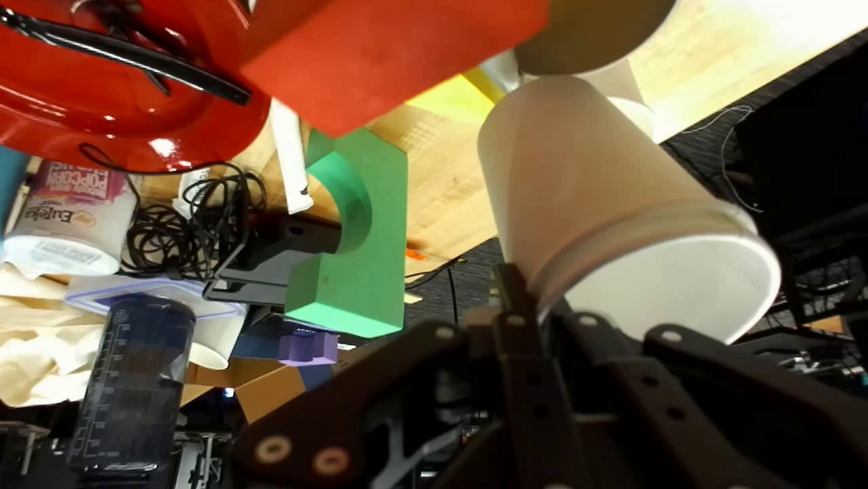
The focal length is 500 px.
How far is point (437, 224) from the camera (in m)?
0.53
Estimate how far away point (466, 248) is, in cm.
58.7
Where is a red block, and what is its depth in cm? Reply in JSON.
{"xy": [344, 55], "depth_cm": 12.7}
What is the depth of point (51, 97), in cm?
34.4
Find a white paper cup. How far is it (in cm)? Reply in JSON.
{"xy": [622, 242], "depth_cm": 12.8}
